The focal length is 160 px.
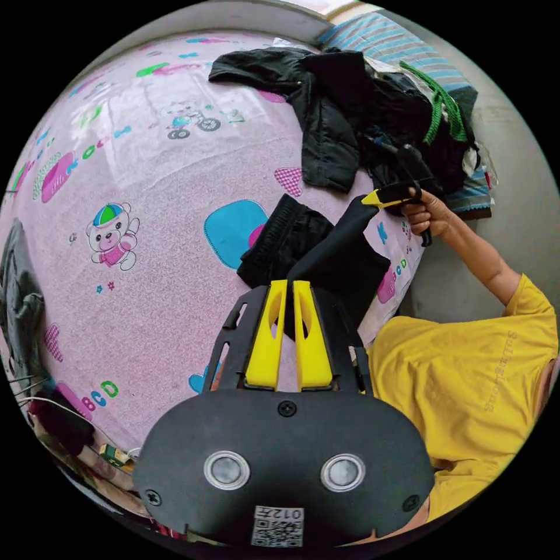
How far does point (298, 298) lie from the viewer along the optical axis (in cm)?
10.8

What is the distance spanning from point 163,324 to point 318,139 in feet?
1.822

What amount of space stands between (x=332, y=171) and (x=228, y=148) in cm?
25.9

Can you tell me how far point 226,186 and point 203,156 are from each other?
87 millimetres

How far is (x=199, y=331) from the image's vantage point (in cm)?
25.5

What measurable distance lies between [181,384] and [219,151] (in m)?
0.463

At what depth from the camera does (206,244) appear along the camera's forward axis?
0.851 feet

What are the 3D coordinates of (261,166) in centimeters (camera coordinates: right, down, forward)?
(-4.8, -25.3, 29.8)

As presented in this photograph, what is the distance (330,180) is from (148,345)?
52.7cm

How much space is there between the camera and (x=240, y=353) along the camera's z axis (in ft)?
0.232

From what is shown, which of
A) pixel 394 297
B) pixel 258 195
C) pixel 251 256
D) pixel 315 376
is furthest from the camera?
pixel 394 297

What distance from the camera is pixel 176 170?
22.2cm

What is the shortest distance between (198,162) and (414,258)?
93.4 cm

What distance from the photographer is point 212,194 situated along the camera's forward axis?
0.259m

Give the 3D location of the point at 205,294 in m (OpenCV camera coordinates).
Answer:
(-0.133, 0.017, 0.261)

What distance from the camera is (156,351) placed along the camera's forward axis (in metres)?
0.218

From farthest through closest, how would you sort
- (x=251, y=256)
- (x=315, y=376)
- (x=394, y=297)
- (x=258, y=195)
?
(x=394, y=297)
(x=258, y=195)
(x=251, y=256)
(x=315, y=376)

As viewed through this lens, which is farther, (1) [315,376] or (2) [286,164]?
(2) [286,164]

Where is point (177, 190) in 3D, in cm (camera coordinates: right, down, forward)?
(-19.0, -16.7, 22.8)

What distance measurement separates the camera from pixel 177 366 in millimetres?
235

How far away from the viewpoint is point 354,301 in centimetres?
37.2

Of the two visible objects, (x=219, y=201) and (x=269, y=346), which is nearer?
(x=269, y=346)

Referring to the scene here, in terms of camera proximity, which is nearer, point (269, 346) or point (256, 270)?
point (269, 346)
